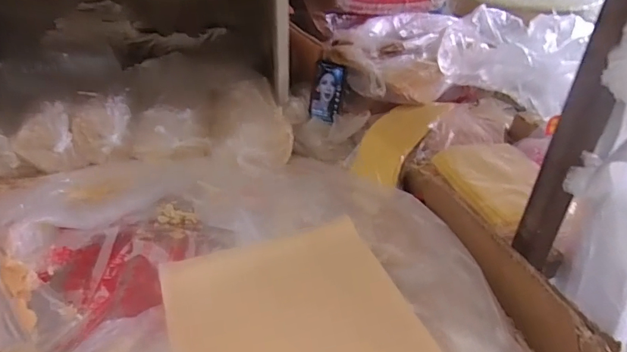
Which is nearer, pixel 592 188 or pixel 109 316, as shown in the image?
pixel 592 188

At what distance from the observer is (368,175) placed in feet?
2.715

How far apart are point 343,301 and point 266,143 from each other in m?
0.345

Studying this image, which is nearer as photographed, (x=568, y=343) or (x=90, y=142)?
(x=568, y=343)

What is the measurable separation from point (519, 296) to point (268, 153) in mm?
496

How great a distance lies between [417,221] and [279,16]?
47.9cm

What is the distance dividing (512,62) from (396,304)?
0.525m

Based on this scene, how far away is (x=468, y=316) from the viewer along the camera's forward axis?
597mm

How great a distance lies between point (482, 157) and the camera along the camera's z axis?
763mm

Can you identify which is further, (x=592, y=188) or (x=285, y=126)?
(x=285, y=126)

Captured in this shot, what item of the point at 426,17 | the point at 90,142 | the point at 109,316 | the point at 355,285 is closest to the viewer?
the point at 109,316

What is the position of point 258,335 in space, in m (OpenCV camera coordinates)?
(-0.082, 0.237, 0.617)

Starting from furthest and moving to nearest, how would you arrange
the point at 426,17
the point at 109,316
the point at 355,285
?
the point at 426,17, the point at 355,285, the point at 109,316

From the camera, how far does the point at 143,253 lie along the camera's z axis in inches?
25.98

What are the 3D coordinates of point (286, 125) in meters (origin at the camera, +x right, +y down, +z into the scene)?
(-0.055, -0.104, 0.850)

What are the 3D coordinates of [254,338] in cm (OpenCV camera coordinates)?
(-8.7, 24.0, 61.3)

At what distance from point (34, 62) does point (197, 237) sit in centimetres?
74.3

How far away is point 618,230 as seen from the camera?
0.426 metres

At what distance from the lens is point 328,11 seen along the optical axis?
1.125 m

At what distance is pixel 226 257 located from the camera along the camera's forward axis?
657 millimetres

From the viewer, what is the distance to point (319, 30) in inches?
45.42

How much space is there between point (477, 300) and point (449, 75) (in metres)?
0.470

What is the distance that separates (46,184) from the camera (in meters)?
0.767
